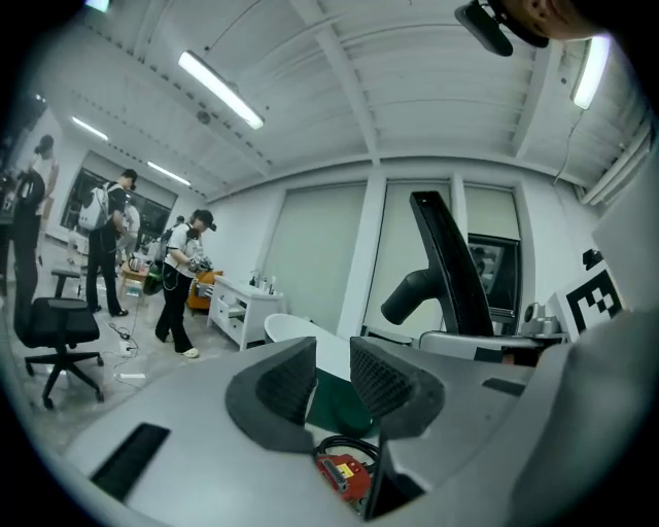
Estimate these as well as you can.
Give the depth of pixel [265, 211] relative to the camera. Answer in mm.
2626 mm
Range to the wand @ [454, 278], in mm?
150 mm
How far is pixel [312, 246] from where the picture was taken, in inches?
85.1 in
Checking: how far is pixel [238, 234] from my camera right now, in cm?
284.0 cm
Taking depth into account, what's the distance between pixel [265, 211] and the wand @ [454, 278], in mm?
2963 mm
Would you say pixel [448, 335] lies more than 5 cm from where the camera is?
yes
